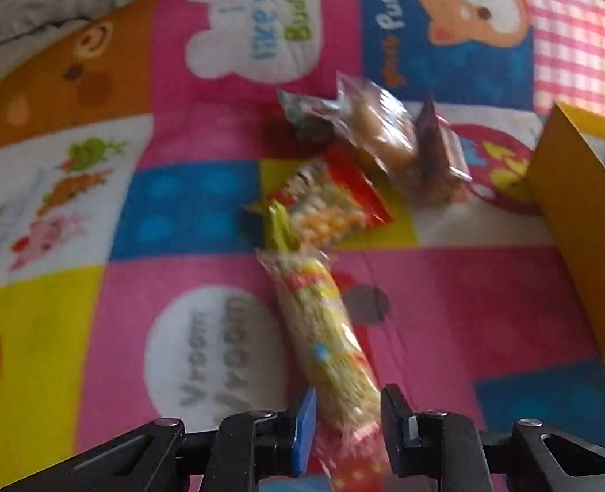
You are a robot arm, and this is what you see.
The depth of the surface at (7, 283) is 9.5 inches.
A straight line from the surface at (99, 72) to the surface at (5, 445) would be 12.9 inches long.
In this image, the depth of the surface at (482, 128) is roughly 15.3 inches.
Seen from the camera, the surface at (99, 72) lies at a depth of 14.0 inches.
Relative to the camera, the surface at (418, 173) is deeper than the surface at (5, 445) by 5.2 inches.
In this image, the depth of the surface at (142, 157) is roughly 12.9 inches.
